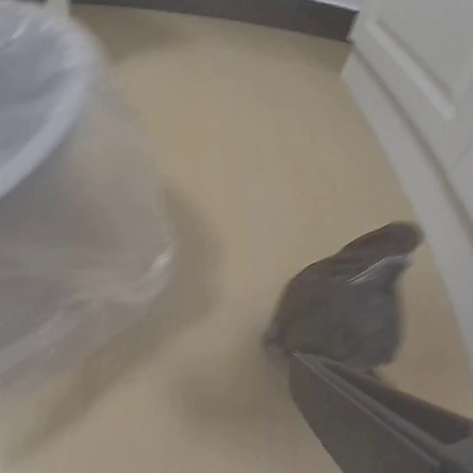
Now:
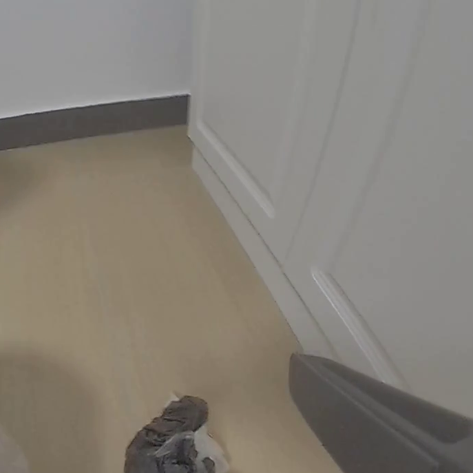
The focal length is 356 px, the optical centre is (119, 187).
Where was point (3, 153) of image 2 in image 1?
[142, 11]
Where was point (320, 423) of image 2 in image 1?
on the gripper
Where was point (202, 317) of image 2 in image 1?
[343, 206]
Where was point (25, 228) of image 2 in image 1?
[162, 74]
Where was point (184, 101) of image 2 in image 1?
[350, 13]
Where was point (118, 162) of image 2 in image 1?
[265, 49]
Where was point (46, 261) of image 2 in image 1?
[182, 105]
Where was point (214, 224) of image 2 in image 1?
[361, 131]
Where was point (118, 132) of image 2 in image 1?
[266, 25]
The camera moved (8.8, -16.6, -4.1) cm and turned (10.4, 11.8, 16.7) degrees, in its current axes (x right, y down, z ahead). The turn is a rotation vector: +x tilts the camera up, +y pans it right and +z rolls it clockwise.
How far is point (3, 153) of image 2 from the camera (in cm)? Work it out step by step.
Same point in image 1: (142, 11)
Lens distortion: too large to triangulate
Depth by eye ≈ 92.8 cm
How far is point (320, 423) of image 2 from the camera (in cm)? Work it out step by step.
Same point in image 1: it moves with the camera, so can't triangulate
Depth by eye ≈ 7.3 cm
